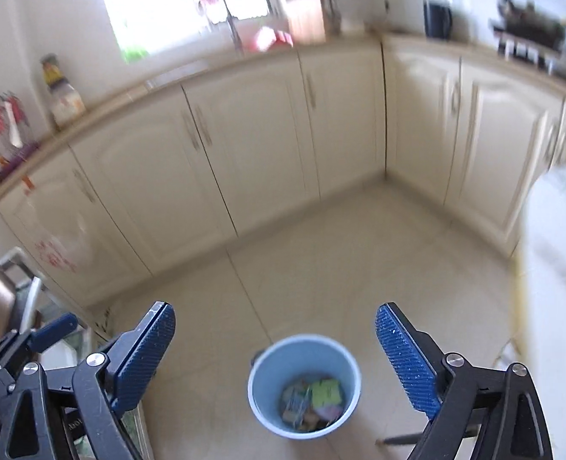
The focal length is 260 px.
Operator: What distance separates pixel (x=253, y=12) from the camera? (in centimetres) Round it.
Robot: about 113 centimetres
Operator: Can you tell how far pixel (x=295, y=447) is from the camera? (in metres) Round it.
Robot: about 0.55 metres
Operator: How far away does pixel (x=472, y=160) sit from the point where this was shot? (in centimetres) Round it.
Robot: about 78 centimetres
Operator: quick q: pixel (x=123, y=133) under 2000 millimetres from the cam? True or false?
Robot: true
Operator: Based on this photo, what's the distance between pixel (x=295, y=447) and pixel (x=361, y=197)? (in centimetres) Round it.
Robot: about 116 centimetres
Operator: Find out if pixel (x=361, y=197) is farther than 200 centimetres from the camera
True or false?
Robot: false
